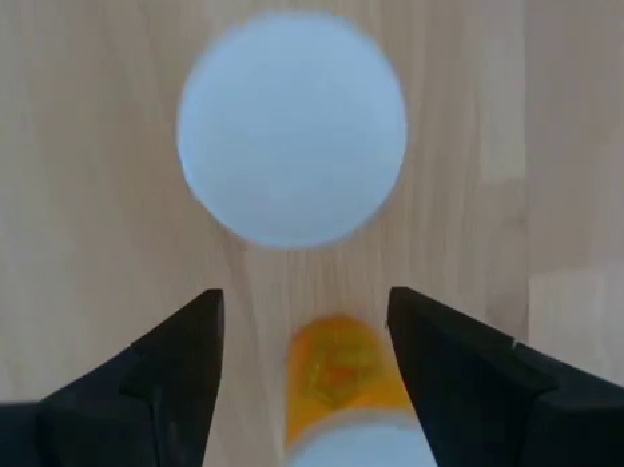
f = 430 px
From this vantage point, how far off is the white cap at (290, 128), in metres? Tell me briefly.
The white cap at (290, 128) sits about 0.086 m away.
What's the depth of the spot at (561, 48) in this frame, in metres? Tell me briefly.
Maybe 0.194 m.
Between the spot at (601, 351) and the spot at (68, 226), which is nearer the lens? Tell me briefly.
The spot at (68, 226) sits closer.
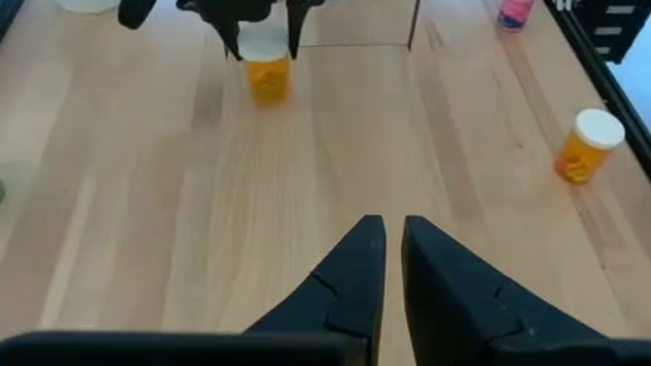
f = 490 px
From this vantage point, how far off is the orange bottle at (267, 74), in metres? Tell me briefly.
The orange bottle at (267, 74) sits about 0.454 m away.
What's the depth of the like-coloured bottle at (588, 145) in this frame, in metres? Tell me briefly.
Maybe 0.443 m.
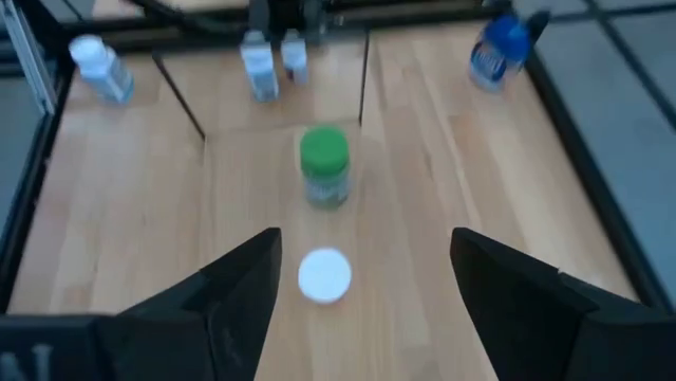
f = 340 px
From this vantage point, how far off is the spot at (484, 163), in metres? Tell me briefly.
The spot at (484, 163) sits about 0.466 m away.
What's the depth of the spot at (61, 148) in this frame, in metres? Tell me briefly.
Maybe 0.487 m.
